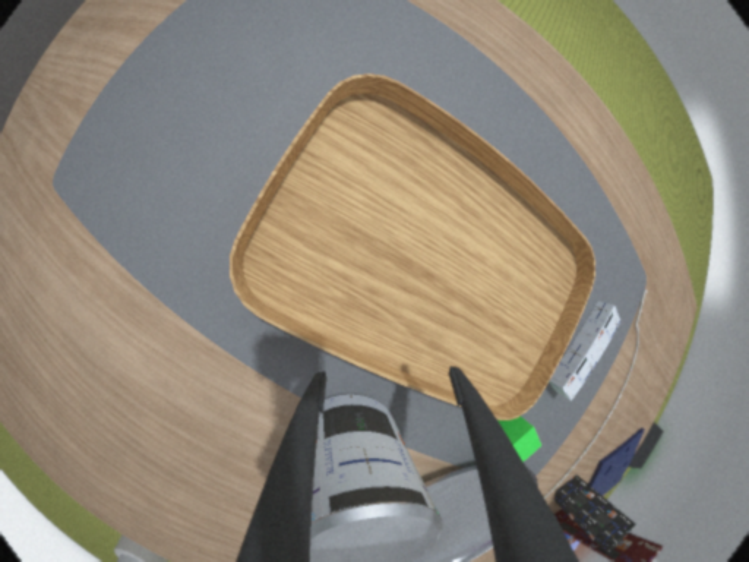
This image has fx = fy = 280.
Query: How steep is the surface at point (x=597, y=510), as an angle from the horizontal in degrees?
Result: 90
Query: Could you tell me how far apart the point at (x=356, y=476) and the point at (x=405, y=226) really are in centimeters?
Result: 15
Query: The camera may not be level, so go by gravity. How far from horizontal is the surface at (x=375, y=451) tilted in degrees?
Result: 90
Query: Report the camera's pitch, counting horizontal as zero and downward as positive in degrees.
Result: 77
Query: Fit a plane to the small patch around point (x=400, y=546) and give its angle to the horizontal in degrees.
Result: 0
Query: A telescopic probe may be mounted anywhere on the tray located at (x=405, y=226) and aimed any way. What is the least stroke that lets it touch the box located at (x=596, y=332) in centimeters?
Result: 3
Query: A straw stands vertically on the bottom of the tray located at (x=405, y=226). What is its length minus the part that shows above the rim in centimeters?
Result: 2
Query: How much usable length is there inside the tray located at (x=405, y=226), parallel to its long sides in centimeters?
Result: 26
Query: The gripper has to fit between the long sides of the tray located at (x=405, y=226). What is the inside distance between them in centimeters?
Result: 17
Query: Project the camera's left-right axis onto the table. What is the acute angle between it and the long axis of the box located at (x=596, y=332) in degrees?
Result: 47
